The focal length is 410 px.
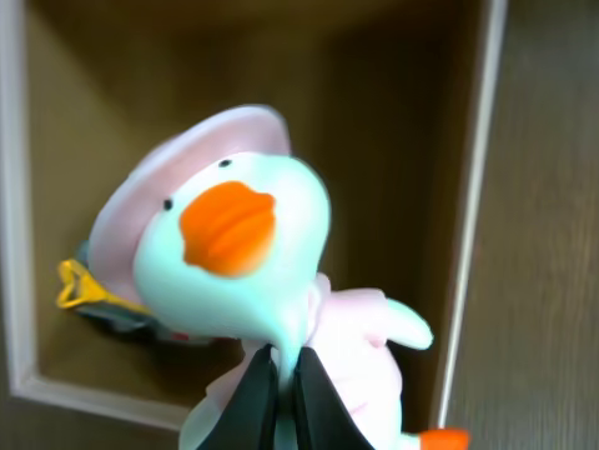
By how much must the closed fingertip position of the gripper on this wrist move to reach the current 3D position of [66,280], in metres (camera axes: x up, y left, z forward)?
(0.006, 0.113, 0.103)

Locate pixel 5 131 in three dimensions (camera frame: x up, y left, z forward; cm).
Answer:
(3.9, 12.2, 16.4)

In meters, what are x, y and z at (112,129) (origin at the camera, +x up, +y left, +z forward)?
(0.055, 0.108, 0.230)

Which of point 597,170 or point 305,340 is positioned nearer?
point 305,340

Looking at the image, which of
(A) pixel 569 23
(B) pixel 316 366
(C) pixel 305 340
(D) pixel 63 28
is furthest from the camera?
(A) pixel 569 23

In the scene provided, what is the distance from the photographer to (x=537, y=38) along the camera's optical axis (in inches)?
8.37

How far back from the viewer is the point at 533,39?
0.699ft

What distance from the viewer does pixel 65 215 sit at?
0.196 m

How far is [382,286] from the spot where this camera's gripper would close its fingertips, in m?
0.159

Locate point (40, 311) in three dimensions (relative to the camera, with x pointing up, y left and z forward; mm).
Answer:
(-41, 123, 187)

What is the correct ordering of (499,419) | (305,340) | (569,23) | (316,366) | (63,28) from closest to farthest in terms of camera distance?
(316,366) < (305,340) < (63,28) < (569,23) < (499,419)

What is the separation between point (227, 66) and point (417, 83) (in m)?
0.111

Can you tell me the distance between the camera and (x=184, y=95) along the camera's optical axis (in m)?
0.251

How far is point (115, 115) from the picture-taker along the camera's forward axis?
0.232m

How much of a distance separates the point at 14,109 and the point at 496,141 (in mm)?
234

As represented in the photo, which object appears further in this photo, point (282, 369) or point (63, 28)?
point (63, 28)

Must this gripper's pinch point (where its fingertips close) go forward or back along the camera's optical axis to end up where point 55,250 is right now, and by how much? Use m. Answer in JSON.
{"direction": "forward", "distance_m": 0.096}

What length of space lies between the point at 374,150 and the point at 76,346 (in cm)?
19.3

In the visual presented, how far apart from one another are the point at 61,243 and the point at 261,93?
0.449 feet

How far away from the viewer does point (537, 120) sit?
8.60 inches

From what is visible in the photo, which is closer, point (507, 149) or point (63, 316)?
point (63, 316)

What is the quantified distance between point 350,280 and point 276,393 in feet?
0.577

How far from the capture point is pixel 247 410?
0.064 m

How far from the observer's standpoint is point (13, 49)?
161mm

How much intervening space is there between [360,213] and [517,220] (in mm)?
87

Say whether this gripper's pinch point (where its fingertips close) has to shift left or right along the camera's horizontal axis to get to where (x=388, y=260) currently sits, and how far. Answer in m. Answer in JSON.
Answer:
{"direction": "right", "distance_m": 0.056}

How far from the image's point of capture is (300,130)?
0.241 meters
